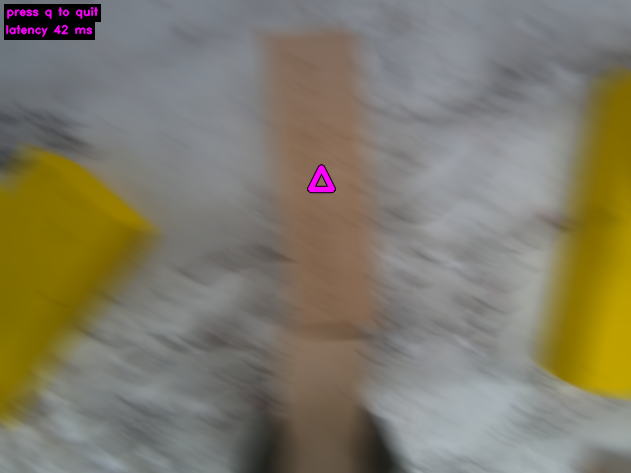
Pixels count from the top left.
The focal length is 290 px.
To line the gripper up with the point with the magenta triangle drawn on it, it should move 0.1cm to the right and 7.3cm up.
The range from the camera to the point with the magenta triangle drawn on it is 7.3cm.
